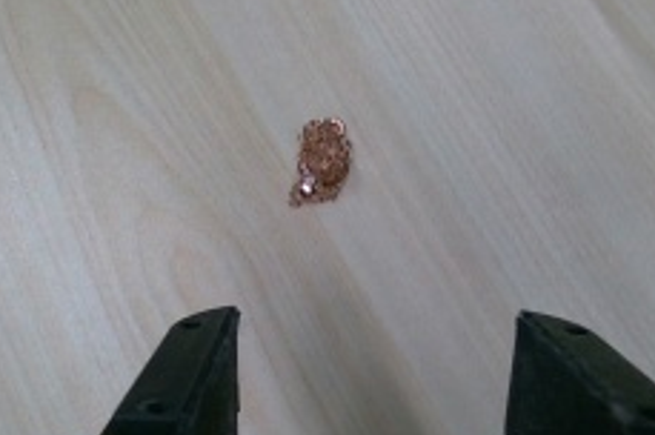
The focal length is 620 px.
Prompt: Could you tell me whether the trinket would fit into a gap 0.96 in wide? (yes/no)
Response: Yes

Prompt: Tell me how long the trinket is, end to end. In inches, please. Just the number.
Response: 0.9

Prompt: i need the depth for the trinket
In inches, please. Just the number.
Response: 6.1

